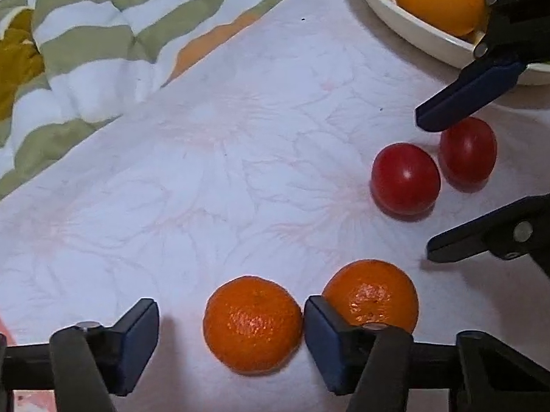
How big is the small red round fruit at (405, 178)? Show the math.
Physical size ~ 3.2 cm
Edge pixels: (405, 143), (405, 216)
Size in the image = 216 - 143 = 73 px
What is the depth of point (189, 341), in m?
0.175
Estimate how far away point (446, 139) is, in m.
0.200
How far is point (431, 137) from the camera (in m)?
0.221
